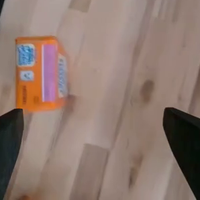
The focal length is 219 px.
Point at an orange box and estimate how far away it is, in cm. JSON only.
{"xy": [41, 74], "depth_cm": 20.7}
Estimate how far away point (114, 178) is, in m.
0.32
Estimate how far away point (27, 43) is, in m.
0.21
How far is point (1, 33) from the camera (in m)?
0.34
